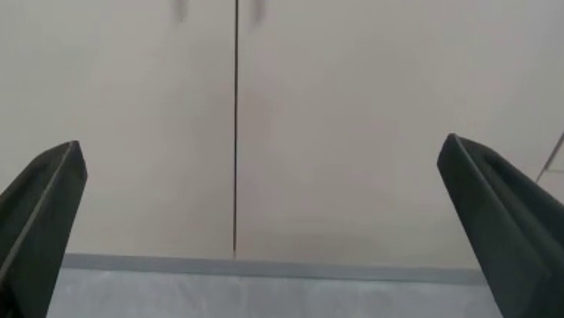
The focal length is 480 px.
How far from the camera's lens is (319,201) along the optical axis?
0.652 metres

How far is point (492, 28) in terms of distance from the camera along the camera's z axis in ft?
1.636

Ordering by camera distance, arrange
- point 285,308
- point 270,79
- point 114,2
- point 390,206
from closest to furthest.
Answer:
point 114,2, point 270,79, point 390,206, point 285,308

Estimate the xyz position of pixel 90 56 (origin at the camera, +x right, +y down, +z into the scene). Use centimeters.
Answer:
(-20.6, -10.9, 49.6)

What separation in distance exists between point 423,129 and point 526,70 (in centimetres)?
11.8

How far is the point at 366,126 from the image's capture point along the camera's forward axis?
572 mm

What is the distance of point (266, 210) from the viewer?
66.0 cm

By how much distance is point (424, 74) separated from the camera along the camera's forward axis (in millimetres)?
530

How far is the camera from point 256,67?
0.515 m

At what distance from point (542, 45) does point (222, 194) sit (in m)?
0.397

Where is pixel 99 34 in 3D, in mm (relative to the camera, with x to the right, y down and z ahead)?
(-190, -128, 481)

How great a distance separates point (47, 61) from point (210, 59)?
17.7 cm

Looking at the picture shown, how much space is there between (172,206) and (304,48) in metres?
0.288

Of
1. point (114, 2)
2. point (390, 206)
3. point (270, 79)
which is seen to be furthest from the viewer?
point (390, 206)

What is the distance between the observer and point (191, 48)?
497 mm

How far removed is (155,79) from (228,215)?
22.9 centimetres

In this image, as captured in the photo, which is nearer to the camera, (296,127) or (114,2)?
(114,2)

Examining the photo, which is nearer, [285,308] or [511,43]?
[511,43]

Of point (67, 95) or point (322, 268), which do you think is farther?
point (322, 268)

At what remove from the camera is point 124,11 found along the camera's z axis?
46.7cm

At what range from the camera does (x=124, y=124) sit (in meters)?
0.555

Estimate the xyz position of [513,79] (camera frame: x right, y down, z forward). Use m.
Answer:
(0.242, -0.084, 0.537)

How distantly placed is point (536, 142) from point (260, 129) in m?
0.324
